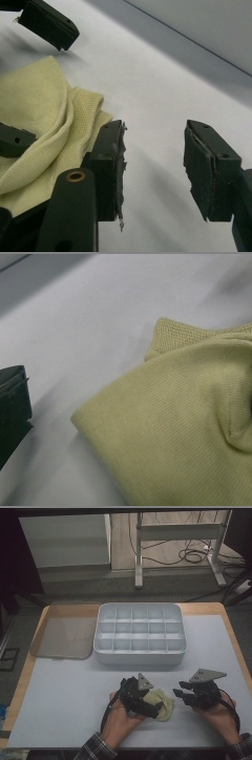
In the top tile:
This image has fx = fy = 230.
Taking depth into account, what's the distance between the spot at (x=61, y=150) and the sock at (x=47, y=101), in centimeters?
About 4.1 cm, straight-line.
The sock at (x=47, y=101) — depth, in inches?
Roughly 5.5 in from the viewpoint.
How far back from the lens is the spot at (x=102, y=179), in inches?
It's 2.6 in away.
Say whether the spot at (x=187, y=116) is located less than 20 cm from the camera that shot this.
Yes
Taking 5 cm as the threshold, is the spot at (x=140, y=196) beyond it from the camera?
Yes
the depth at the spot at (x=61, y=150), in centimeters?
Roughly 11.4 cm.
